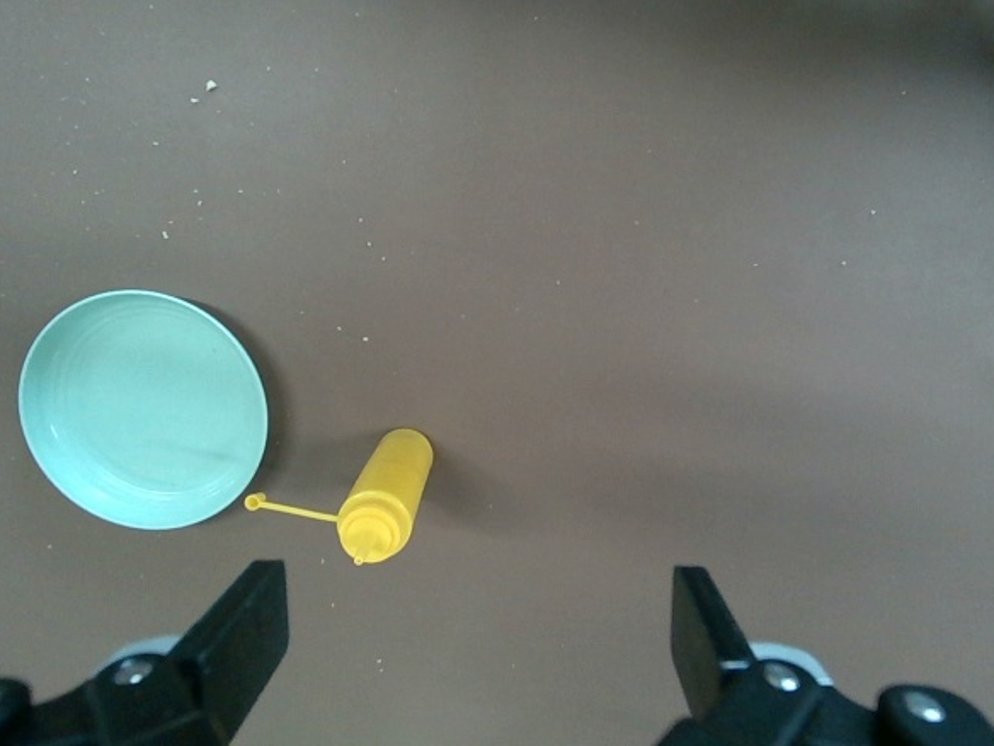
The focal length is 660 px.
Would you say the mustard at (388, 491) is left or right of the gripper? -> left
Question for the scene: gripper goes 15 inches ahead in its facing direction — is the mustard at (388, 491) still beyond it? Yes or no? -> no
